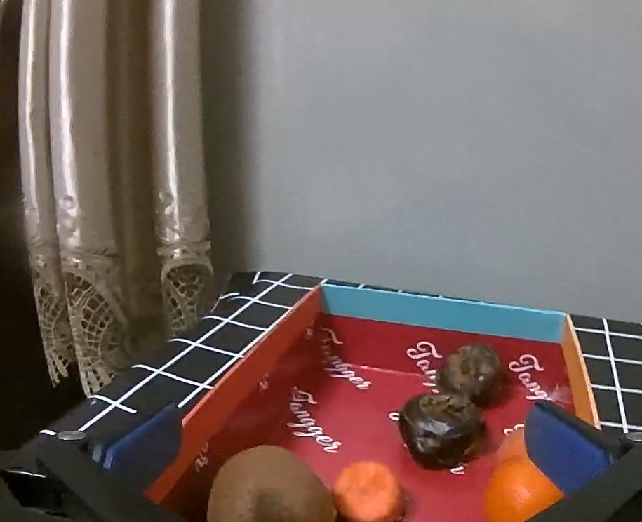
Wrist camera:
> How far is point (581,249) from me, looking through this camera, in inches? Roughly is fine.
18in
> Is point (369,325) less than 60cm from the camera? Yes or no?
yes
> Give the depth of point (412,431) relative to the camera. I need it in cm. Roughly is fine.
25cm
